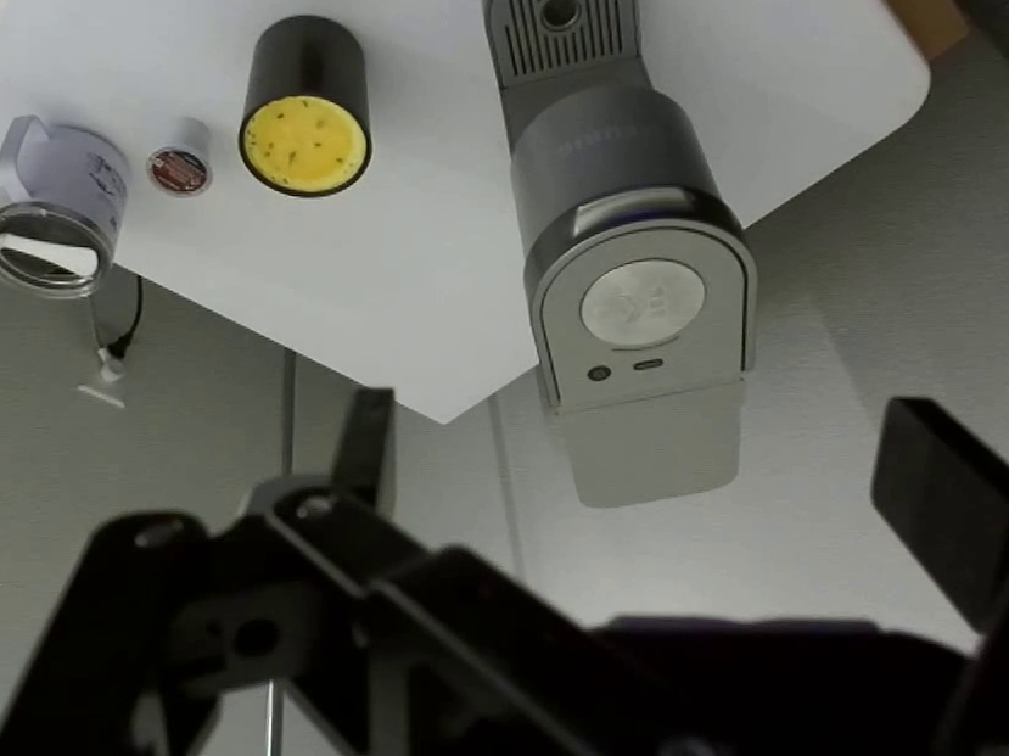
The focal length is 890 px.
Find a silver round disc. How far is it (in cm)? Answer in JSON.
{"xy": [643, 301], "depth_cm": 44.2}
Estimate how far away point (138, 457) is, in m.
1.226
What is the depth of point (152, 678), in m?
0.086
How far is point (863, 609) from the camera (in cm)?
82.1
